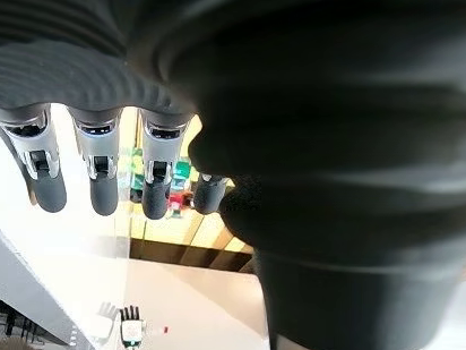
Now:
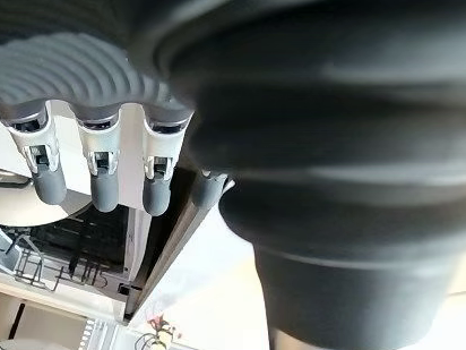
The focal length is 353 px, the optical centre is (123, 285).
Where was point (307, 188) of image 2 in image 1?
on the gripper
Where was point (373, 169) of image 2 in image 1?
on the gripper
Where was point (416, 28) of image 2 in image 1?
on the gripper
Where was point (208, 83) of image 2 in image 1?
on the gripper
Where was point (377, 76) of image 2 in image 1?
on the gripper
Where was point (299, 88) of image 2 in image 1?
on the gripper
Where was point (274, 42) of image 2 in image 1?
on the gripper
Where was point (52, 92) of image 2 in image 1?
on the gripper
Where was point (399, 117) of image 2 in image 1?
on the gripper
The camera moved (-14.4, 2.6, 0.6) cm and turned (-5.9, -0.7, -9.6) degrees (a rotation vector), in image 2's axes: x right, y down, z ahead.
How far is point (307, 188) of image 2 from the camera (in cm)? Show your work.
Same point in image 1: it moves with the camera, so can't triangulate
Estimated depth ≈ 6.8 cm
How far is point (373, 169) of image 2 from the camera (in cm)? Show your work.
Same point in image 1: it moves with the camera, so can't triangulate
Estimated depth ≈ 5.9 cm
